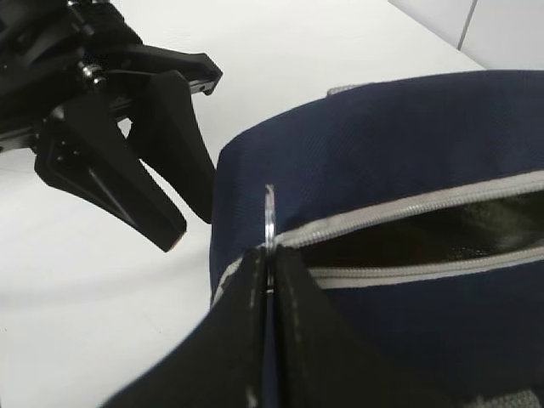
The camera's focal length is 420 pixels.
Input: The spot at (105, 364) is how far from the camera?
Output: about 337 mm
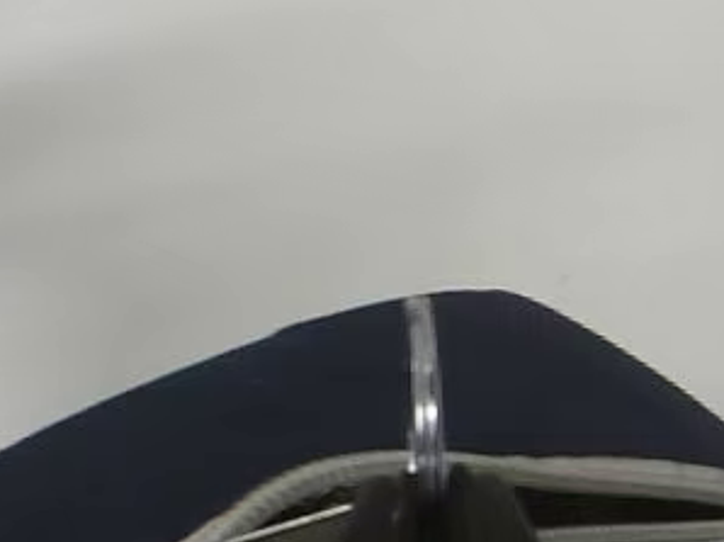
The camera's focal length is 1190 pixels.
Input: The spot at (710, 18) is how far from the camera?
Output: about 564 mm
